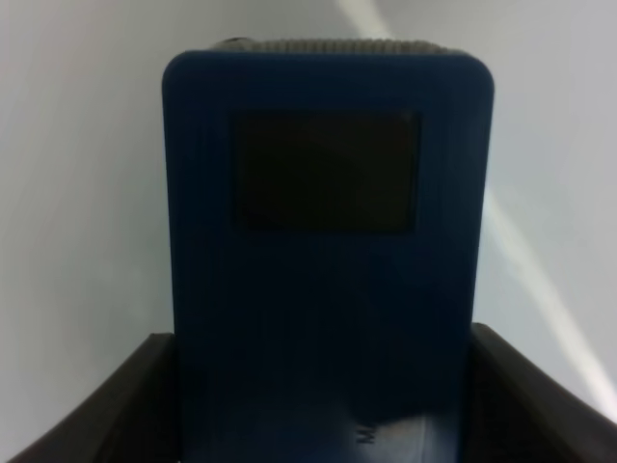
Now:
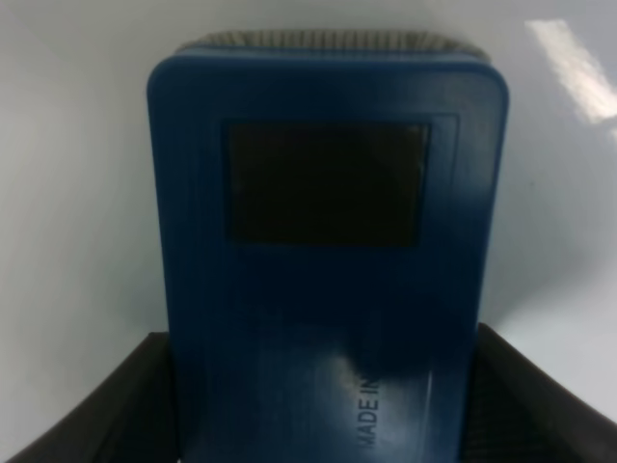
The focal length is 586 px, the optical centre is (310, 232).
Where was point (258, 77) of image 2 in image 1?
moved
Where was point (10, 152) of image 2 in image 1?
hidden
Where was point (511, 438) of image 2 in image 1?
on the gripper
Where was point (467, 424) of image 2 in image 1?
on the gripper
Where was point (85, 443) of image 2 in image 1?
on the gripper
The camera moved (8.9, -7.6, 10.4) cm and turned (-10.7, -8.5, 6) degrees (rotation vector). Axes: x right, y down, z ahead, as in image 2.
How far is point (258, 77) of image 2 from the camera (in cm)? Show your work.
Match in image 1: it moved, so can't triangulate
Depth by eye ≈ 9.0 cm
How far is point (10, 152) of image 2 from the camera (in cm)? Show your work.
Match in image 1: hidden, so can't triangulate
Depth by eye ≈ 12.3 cm
